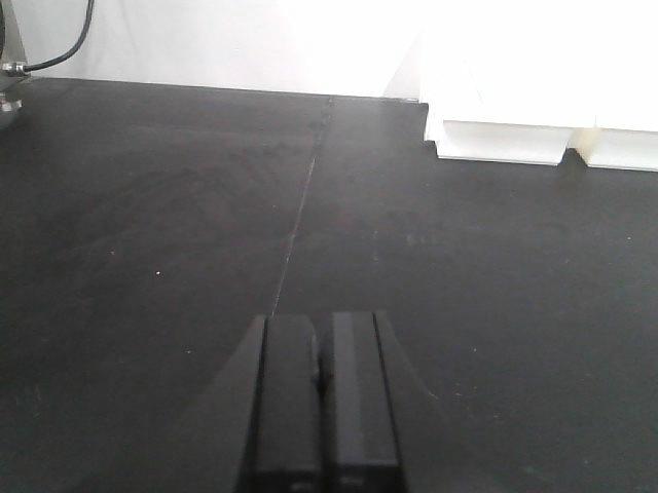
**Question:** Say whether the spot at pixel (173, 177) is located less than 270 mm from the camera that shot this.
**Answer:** nope

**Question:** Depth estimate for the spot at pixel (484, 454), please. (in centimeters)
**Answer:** Maybe 26.5 cm.

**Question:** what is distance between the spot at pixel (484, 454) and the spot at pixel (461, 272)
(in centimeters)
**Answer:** Somewhere around 15.2 cm.

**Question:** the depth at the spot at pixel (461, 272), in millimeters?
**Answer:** 391 mm.

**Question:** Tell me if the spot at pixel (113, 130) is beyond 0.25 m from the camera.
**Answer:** yep

